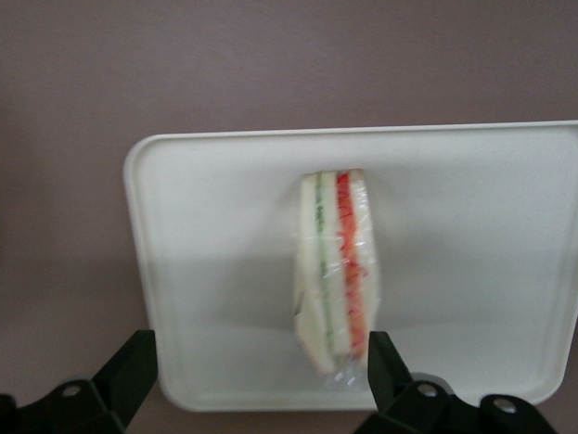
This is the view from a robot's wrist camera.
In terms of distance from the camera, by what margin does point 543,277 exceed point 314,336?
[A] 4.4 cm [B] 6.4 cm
[B] 6.4 cm
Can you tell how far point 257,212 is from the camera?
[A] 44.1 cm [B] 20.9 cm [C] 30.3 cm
[C] 30.3 cm
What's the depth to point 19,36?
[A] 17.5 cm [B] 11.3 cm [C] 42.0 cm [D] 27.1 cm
[D] 27.1 cm
